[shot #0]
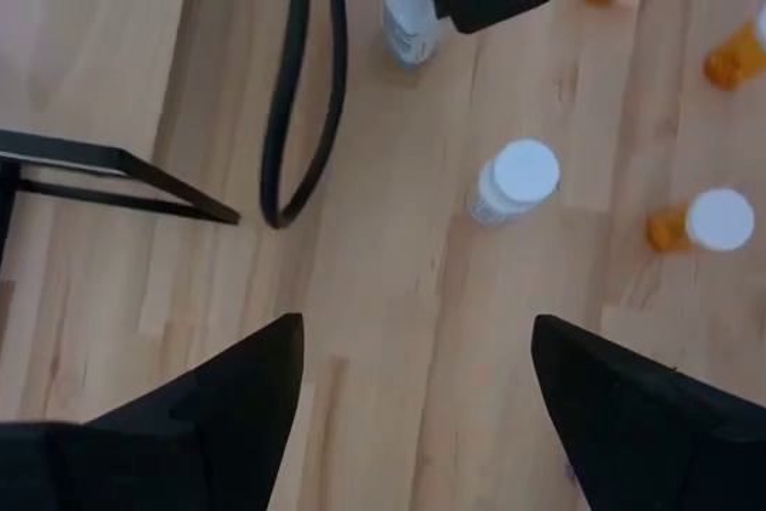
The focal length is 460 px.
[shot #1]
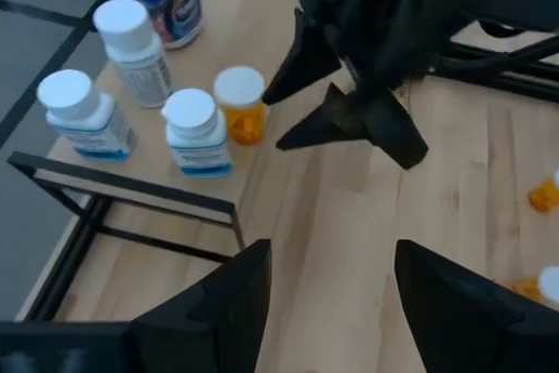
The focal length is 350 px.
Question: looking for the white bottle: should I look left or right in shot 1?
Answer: left

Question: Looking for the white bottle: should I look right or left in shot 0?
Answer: right

